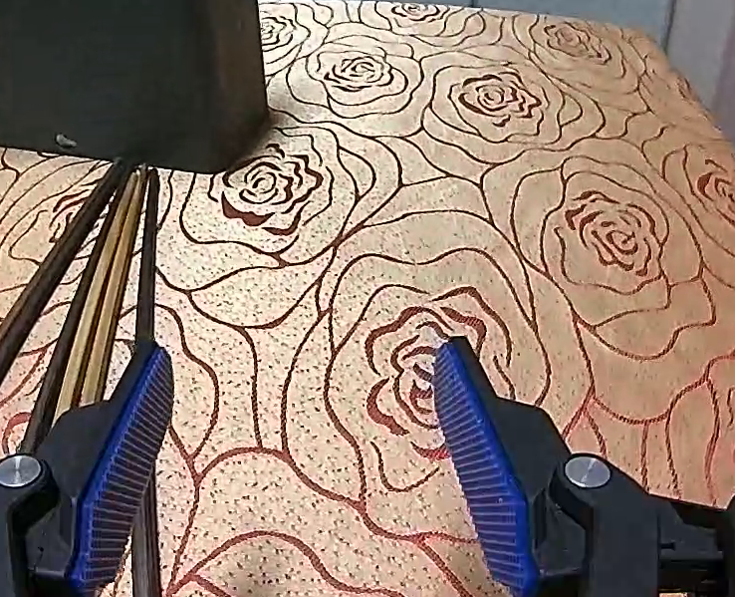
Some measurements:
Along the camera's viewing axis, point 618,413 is 207 millimetres out.
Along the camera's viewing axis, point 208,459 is 193 millimetres out.
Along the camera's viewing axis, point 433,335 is 235 millimetres out.
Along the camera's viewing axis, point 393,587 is 164 millimetres out.
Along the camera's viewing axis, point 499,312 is 244 millimetres out.
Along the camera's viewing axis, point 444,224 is 284 millimetres out.
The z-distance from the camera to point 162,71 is 274 millimetres.
